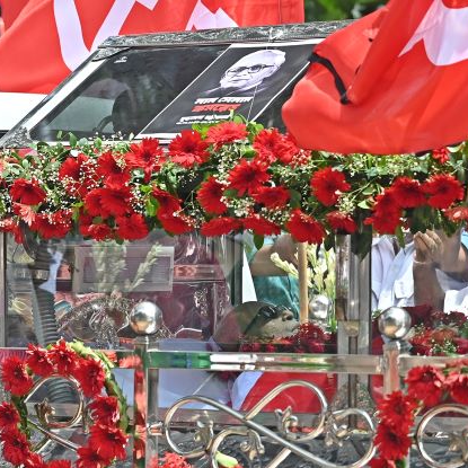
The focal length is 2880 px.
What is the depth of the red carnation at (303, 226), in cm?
1163.3
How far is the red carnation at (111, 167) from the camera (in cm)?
1224.2
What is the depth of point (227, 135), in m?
12.047
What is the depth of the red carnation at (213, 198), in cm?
1190.6
